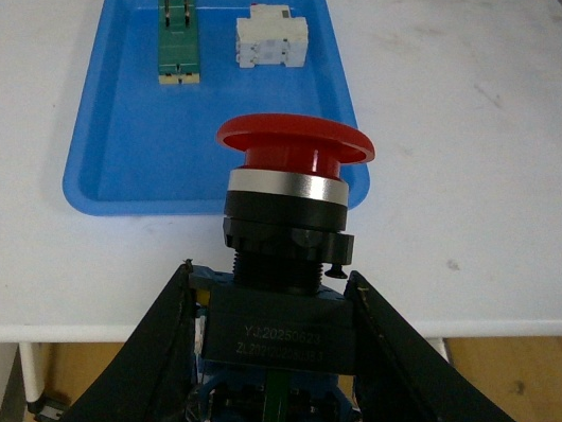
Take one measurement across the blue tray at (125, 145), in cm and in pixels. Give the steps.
True size ≈ 26.1 cm
Opposite edges: (82, 95), (349, 95)
Size in pixels = 349 − 82 = 267 px
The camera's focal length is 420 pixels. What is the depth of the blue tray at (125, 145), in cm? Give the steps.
Distance = focal length × true size ÷ size in pixels = 420 × 26.1 ÷ 267 = 41.1 cm
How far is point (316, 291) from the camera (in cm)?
9.0
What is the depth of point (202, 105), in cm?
44.7
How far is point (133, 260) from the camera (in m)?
0.352
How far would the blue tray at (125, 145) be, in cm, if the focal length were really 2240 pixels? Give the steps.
Distance = focal length × true size ÷ size in pixels = 2240 × 26.1 ÷ 267 = 219.0 cm
